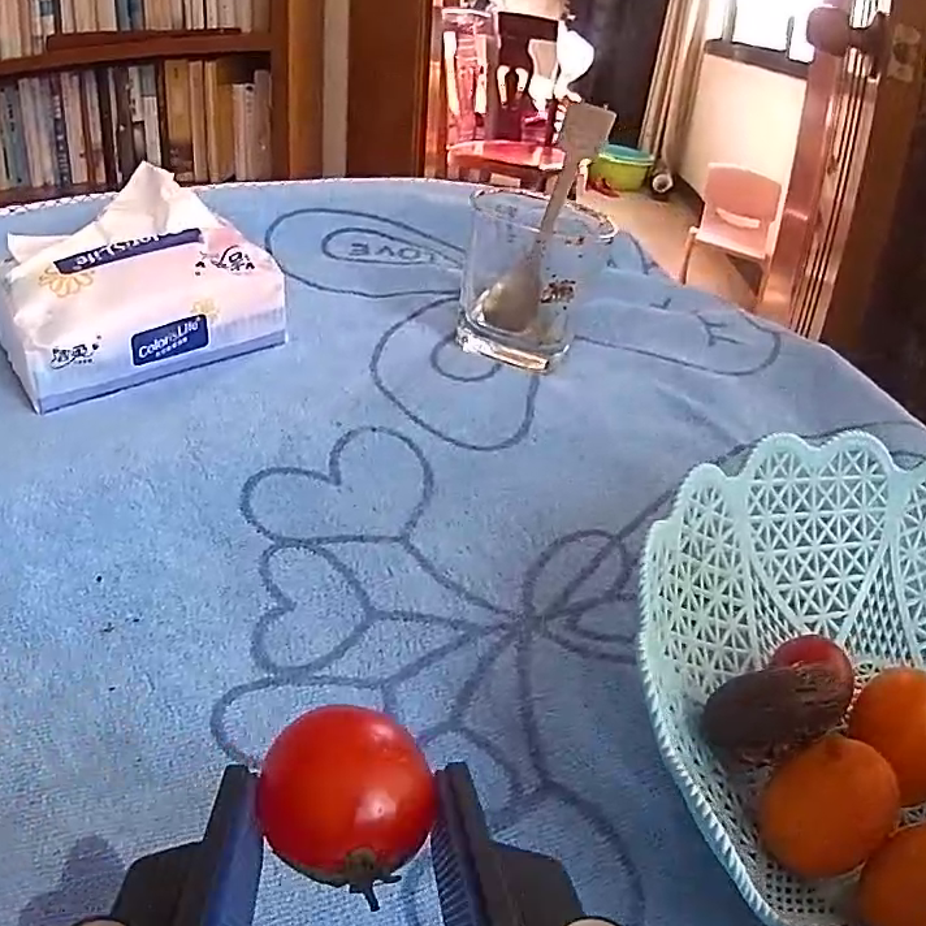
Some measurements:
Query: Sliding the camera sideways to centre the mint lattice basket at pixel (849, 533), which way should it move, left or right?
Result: right
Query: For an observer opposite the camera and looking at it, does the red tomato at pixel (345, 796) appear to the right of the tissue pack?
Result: no
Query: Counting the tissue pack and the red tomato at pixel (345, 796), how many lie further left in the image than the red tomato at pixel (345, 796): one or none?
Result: one
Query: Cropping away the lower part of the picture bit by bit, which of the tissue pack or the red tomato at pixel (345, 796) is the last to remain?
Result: the tissue pack
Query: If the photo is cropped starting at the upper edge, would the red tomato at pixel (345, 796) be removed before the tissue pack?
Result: no
